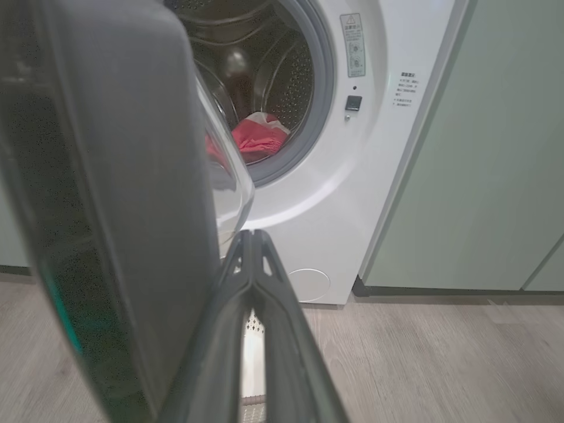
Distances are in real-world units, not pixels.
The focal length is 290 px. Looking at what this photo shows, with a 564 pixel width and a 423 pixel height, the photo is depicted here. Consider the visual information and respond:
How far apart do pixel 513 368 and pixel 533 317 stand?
0.764 ft

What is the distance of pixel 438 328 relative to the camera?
0.75 meters

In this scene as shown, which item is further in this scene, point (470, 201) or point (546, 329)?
point (546, 329)

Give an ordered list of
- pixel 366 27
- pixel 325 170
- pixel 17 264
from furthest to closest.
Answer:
pixel 17 264 > pixel 325 170 > pixel 366 27

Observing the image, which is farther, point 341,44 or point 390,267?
point 390,267

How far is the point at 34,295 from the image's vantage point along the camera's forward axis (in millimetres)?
675

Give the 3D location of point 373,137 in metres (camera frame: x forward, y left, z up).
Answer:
(0.490, -0.151, 0.122)

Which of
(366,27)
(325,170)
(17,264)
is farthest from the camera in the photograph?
(17,264)

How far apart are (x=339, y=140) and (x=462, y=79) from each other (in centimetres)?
20.3

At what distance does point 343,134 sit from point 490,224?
39.8 centimetres

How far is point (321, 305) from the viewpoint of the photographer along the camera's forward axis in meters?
0.77

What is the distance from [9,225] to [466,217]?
97.1 cm

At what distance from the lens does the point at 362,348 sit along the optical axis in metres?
0.67

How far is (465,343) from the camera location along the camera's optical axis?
72.5cm

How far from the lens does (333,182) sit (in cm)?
54.1

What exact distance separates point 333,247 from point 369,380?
0.30 m

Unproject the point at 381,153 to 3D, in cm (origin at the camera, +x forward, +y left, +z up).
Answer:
(50.8, -17.0, 9.9)

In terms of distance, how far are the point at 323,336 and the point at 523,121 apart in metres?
0.58

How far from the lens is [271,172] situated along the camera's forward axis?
1.761 feet

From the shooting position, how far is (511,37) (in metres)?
0.44

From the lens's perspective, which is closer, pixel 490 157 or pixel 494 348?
pixel 490 157

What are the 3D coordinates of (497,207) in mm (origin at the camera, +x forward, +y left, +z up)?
(612, -443, 9)

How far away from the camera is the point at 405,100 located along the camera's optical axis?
461mm
